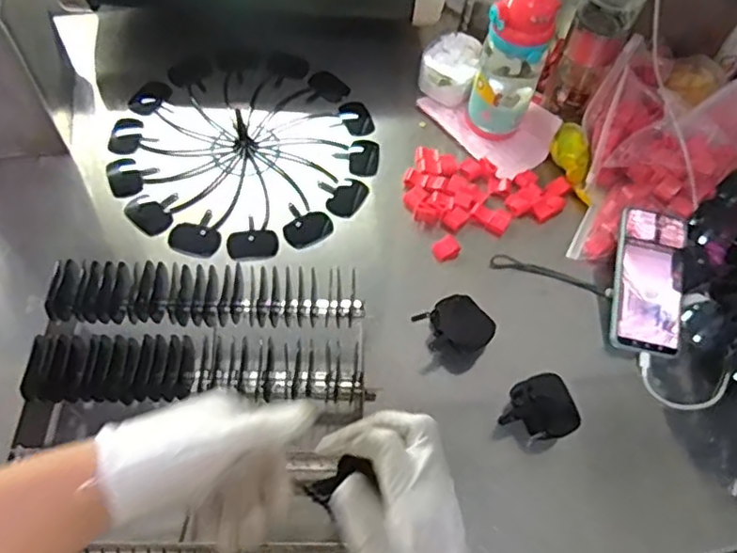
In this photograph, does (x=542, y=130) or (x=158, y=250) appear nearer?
(x=158, y=250)

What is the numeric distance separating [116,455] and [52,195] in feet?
1.657

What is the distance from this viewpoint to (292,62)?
86.7 centimetres

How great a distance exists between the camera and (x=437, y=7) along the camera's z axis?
0.806m

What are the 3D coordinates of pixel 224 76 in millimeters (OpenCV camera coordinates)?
(-197, -272, 857)

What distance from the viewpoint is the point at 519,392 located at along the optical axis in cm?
63.2

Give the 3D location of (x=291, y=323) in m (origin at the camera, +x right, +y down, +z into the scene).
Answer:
(-0.075, 0.045, 0.614)

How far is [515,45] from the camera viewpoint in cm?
71.1

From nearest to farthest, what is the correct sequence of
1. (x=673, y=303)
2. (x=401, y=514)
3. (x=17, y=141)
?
1. (x=401, y=514)
2. (x=673, y=303)
3. (x=17, y=141)

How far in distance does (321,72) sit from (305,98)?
0.144ft

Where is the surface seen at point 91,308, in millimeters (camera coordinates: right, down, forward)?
(-264, 30, 599)

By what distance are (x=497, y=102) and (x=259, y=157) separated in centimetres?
30.5

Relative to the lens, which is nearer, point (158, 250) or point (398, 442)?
point (398, 442)

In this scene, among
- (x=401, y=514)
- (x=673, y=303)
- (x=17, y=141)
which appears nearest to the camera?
(x=401, y=514)

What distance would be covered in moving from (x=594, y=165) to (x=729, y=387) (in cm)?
29.0

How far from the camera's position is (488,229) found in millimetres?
752

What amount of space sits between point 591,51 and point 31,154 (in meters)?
0.689

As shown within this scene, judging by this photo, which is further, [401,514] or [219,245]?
[219,245]

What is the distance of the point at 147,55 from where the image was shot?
827mm

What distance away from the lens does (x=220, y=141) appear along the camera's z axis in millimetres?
803

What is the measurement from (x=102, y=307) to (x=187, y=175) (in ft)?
0.781

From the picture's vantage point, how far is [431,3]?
803mm

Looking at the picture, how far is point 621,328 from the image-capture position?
26.35 inches
